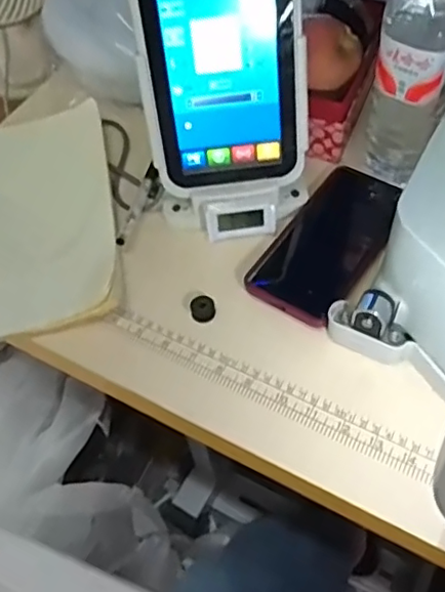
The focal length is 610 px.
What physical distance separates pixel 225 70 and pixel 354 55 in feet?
0.517

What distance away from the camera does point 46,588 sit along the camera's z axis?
45.2cm

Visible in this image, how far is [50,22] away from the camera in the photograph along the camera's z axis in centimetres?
64.9

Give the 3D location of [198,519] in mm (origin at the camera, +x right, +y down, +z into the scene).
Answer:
(-40, 375, 1013)

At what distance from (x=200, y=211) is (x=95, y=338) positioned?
144mm

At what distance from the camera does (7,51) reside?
778 mm

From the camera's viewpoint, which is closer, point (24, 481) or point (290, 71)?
point (290, 71)

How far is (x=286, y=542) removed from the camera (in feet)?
2.069

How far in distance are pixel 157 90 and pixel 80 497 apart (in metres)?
0.447

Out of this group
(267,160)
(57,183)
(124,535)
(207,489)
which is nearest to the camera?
(267,160)

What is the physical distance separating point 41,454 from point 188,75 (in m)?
0.498

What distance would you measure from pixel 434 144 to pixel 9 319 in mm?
356

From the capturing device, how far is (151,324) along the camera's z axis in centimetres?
50.1

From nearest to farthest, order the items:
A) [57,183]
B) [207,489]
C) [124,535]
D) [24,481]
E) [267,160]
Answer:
[267,160] < [57,183] < [24,481] < [124,535] < [207,489]

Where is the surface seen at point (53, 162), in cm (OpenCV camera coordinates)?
(-16.4, -13.0, 59.5)

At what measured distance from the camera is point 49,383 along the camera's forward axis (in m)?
0.751

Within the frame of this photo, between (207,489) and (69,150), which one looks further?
(207,489)

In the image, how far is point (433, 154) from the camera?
1.363 feet

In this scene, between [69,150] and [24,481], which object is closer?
[69,150]

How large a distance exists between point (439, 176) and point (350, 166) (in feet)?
0.631

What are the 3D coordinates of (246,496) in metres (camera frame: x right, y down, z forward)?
(0.044, 0.362, 1.092)

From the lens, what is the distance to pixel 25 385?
73.1 centimetres

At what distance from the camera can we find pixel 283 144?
51.7 cm
